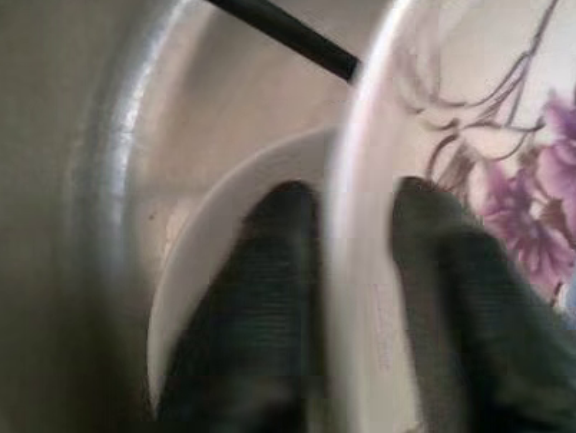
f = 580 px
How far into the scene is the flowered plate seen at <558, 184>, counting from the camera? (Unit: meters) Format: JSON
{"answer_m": 0.136}
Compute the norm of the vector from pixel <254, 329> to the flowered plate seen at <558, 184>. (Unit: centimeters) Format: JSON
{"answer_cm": 9.9}
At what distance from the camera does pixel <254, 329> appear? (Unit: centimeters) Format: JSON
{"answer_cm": 6.7}
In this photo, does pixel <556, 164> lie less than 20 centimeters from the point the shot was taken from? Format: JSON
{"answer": true}
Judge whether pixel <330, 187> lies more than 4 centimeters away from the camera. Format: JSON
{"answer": true}
